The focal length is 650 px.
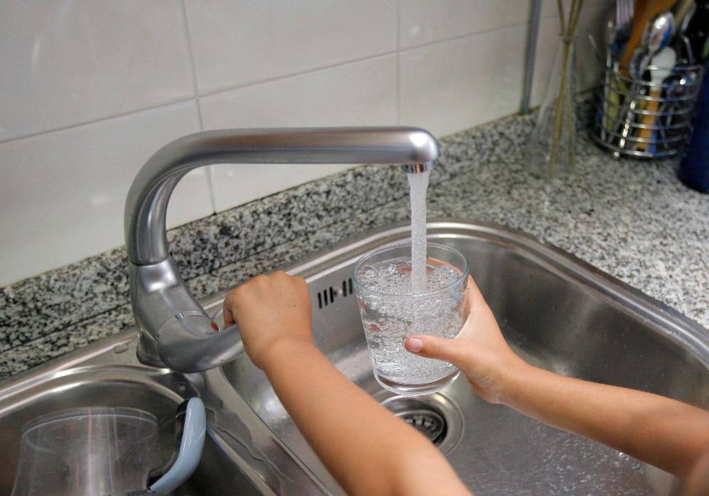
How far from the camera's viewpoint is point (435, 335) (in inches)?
25.1

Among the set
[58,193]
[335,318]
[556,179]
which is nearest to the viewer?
[58,193]

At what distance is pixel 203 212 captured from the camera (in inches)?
34.8

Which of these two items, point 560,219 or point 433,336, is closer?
point 433,336

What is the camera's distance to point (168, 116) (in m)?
0.79

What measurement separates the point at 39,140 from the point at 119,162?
0.09 m

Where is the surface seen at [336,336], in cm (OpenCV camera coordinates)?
(-3, 13, 92)

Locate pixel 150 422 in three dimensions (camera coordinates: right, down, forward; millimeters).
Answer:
(-215, 184, 687)

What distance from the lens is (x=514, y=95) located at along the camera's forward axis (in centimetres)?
117

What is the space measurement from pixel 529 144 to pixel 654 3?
0.29 meters

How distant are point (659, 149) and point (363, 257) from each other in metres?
0.73

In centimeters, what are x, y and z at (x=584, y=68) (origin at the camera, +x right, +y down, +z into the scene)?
(44, -34, 124)

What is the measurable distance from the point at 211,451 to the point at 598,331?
0.50 metres

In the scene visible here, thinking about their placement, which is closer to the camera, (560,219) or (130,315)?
(130,315)

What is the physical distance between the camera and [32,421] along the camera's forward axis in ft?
2.15

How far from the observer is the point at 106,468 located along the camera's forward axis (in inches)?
25.8

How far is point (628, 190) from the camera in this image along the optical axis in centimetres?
108

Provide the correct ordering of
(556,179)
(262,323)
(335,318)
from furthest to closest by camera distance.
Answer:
(556,179), (335,318), (262,323)

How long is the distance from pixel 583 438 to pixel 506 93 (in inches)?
24.2

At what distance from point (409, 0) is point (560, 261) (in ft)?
1.40

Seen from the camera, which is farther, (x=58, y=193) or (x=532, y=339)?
(x=532, y=339)

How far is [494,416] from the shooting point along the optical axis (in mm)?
870

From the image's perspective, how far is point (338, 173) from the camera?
0.99 m
